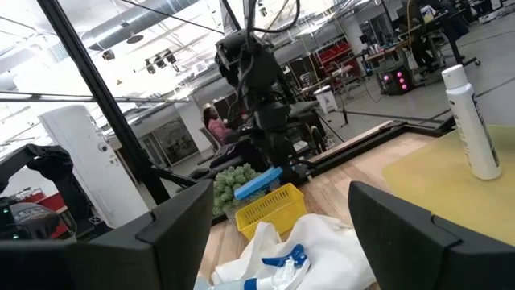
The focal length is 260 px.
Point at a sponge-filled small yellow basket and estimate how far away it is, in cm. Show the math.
Pixel: (285, 210)
Edges: (242, 231), (302, 198)
Apparent size = √((302 − 242)² + (231 − 198)²) = 68 px
Real size ≈ 13.9 cm
Distance from the camera = focal length × real size ÷ apparent size = 260 × 13.9 ÷ 68 = 53.1 cm
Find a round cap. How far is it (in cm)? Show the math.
Pixel: (453, 75)
Edges: (451, 67), (457, 86)
Apparent size = √((457 − 451)² + (86 − 67)²) = 20 px
Real size ≈ 2.9 cm
Distance from the camera = focal length × real size ÷ apparent size = 260 × 2.9 ÷ 20 = 37.7 cm
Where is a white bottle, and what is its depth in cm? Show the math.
Pixel: (481, 155)
Edges: (450, 68), (490, 179)
Apparent size = √((490 − 450)² + (179 − 68)²) = 118 px
Real size ≈ 18.3 cm
Distance from the camera = focal length × real size ÷ apparent size = 260 × 18.3 ÷ 118 = 40.3 cm
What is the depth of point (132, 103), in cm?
473.1
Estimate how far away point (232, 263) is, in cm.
45.3
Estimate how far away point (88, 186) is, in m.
3.398
